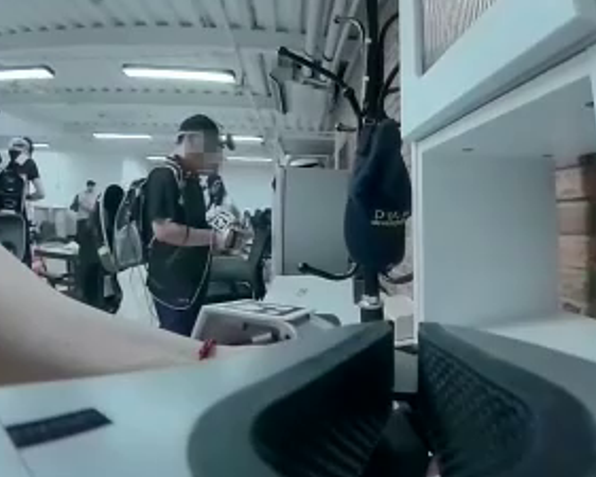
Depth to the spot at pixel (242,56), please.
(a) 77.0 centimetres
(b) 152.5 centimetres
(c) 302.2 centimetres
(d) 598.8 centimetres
c
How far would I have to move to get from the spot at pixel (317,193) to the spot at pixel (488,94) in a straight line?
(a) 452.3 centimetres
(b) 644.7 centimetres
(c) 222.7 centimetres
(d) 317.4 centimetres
c
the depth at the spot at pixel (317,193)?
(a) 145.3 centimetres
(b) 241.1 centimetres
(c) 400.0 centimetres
b
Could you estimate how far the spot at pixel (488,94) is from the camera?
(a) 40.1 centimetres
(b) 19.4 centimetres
b
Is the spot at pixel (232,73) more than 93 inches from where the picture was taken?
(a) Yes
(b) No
a
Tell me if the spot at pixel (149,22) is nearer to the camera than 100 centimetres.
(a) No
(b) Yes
a
